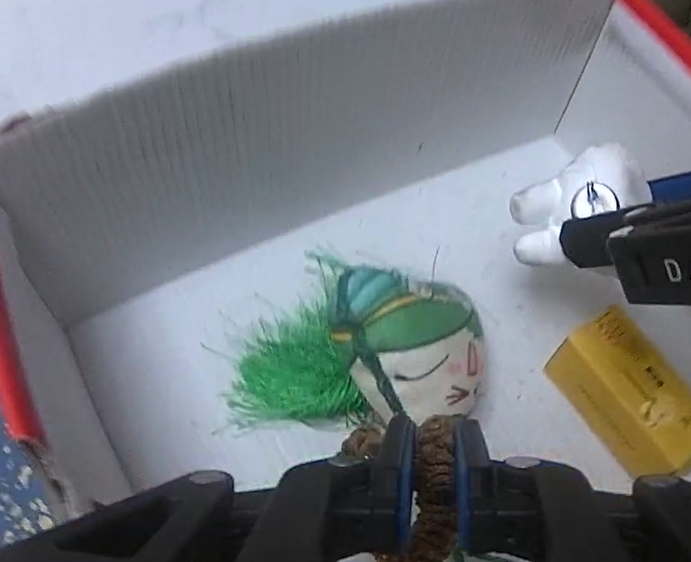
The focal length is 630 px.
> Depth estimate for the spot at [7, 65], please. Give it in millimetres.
343 mm
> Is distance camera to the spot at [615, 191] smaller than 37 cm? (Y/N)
Y
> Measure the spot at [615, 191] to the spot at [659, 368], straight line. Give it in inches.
3.0 in
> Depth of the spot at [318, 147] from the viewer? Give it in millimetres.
255 mm
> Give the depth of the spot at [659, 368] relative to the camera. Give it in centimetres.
23.2 cm
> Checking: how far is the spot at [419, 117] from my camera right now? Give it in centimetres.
27.0 cm
